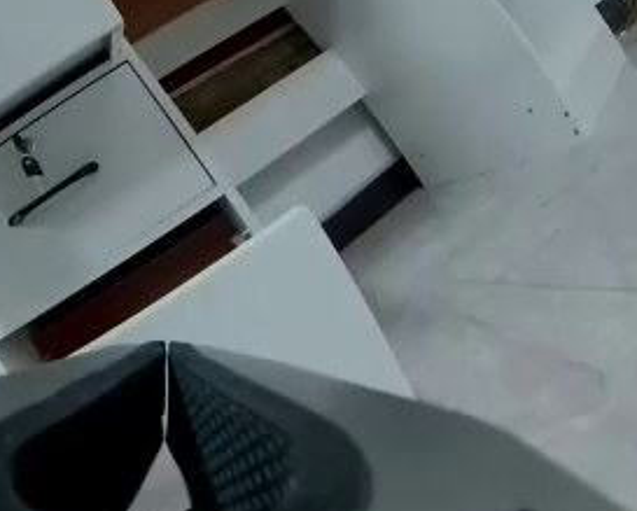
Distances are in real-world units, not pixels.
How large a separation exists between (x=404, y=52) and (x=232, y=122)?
0.402 metres

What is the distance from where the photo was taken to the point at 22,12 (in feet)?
0.460

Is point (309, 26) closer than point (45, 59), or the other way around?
point (45, 59)

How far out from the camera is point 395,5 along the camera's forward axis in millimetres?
608

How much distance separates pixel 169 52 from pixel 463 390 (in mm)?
838

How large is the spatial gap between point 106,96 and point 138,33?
20.44 inches

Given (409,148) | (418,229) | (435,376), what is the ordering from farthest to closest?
1. (409,148)
2. (418,229)
3. (435,376)

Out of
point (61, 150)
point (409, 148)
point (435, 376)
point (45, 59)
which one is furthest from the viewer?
point (409, 148)

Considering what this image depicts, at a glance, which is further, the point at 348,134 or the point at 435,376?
the point at 348,134

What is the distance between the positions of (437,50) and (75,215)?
67.8cm

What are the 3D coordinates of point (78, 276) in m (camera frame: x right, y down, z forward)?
(-0.234, 0.032, 0.301)

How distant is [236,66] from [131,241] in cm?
78.7

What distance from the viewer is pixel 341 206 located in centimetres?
96.5

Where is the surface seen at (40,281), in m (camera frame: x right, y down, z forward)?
(-0.272, 0.041, 0.286)

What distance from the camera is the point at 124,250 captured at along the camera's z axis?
1.038 ft

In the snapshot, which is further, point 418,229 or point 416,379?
point 418,229

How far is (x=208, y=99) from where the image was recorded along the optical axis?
87.5 cm

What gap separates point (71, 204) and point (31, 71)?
0.164 m

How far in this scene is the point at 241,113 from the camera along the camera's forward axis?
755mm

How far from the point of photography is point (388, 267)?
2.323ft

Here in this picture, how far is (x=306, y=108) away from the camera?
0.810 m

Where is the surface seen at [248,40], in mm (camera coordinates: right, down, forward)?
(-161, -610, 888)

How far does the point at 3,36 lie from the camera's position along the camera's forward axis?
0.139 metres
